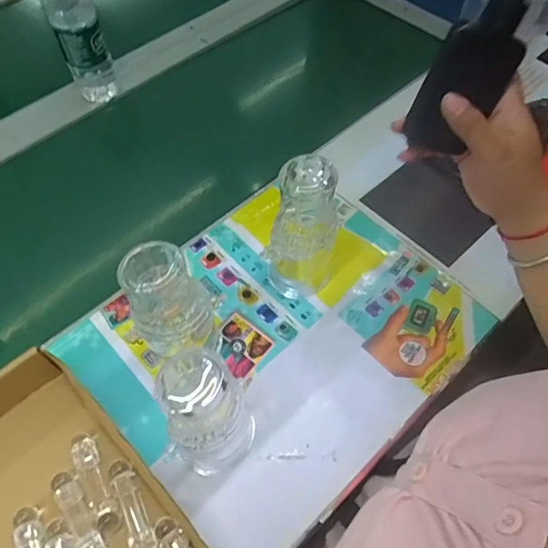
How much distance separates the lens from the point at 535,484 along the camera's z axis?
0.835ft

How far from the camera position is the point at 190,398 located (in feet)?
1.103

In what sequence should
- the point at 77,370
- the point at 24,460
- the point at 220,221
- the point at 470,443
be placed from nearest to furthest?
the point at 470,443, the point at 24,460, the point at 77,370, the point at 220,221

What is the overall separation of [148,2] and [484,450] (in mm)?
1413

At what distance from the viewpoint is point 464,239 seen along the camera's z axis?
693 mm

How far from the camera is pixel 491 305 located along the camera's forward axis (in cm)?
56.3

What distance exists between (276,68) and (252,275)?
0.773 m

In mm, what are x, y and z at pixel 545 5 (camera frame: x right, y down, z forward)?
(360, -356, 629)

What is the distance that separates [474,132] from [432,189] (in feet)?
1.000

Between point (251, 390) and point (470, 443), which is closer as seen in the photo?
point (470, 443)

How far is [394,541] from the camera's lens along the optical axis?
0.298 m

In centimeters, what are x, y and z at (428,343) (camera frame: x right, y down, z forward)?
(17.4, 7.9, 53.7)

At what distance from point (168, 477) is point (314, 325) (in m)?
0.220

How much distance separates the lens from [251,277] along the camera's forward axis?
57.8cm

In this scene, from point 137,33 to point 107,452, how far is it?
132.4 centimetres

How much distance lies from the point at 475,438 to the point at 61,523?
1.200 feet

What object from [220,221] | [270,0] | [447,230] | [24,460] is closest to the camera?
[24,460]

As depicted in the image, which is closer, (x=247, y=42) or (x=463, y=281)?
(x=463, y=281)

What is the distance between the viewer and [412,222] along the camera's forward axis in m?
0.691

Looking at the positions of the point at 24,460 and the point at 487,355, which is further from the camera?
the point at 487,355

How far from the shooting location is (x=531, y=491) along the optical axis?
0.253 meters

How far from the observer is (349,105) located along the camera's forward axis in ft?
3.992

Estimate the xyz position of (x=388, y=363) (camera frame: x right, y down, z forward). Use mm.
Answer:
(127, 99, 526)
